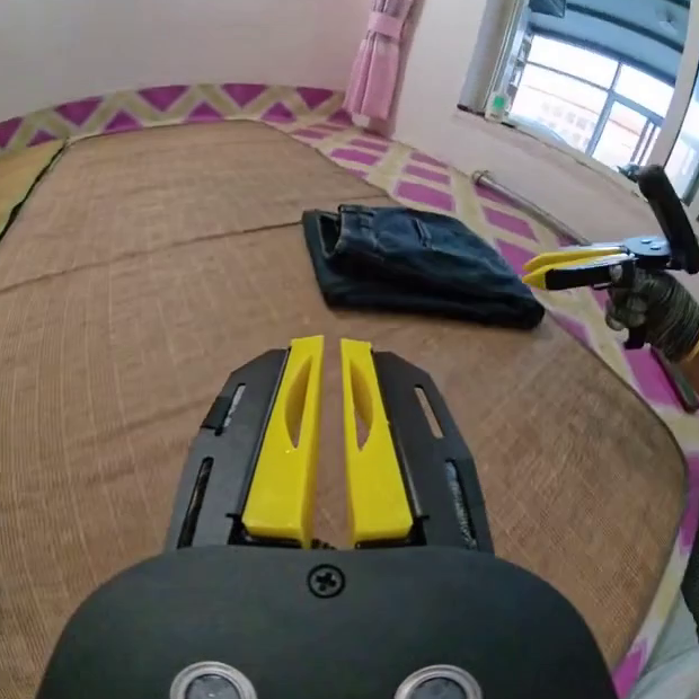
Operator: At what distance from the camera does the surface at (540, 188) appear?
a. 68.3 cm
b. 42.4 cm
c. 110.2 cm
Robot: c
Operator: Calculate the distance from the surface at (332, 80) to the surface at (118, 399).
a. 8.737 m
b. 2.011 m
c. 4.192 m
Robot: b
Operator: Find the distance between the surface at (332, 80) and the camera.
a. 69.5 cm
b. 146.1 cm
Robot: b
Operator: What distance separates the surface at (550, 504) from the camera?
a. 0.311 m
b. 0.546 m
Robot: a
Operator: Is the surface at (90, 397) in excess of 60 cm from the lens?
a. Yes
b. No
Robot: b
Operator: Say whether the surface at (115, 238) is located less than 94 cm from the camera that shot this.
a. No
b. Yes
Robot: b
